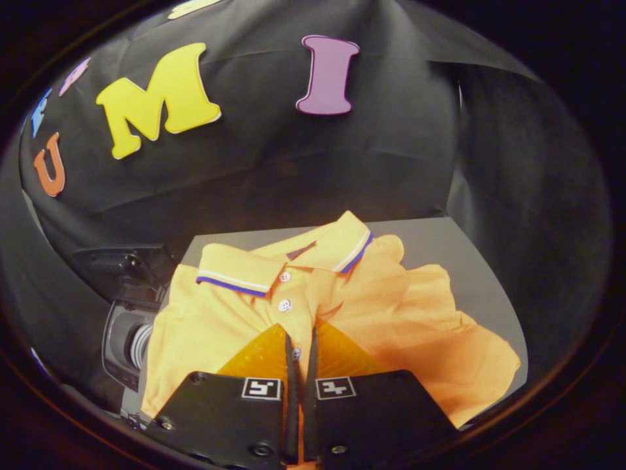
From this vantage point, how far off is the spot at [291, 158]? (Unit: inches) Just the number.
20.8
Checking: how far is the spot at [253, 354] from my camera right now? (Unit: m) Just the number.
0.098
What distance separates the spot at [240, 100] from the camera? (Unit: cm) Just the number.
37.6
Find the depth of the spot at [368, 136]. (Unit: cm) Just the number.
49.6
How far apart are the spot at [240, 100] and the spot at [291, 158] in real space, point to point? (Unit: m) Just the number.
0.230
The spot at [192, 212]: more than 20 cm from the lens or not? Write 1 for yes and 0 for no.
1
